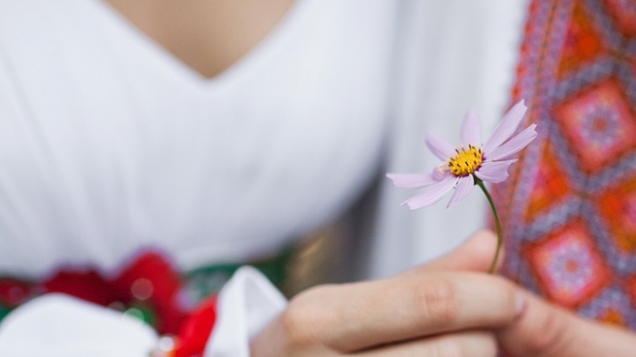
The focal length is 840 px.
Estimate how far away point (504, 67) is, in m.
0.490
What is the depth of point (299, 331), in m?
0.359
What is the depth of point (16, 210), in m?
0.464
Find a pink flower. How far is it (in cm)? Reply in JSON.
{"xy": [468, 159], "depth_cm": 28.8}
